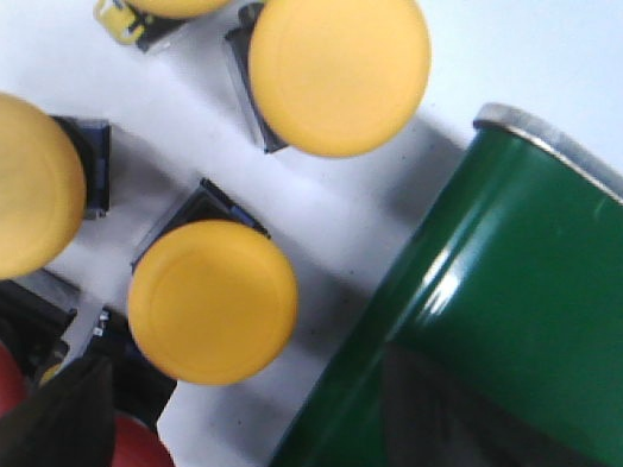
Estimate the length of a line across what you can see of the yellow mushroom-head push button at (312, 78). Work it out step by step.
Physical span ≈ 3.8 cm
Opposite edges: (250, 78), (427, 78)
Span in pixels = 427 - 250 = 177 px
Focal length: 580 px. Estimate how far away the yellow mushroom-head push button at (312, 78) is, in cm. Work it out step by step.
Depth = focal length · physical span / span in pixels = 580 · 3.8 / 177 = 12.5 cm
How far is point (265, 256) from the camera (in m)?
0.128
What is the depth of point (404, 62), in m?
0.122
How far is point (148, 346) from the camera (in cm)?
13.1
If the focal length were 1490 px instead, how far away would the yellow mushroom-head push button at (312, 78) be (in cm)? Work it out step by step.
Depth = focal length · physical span / span in pixels = 1490 · 3.8 / 177 = 32.0 cm
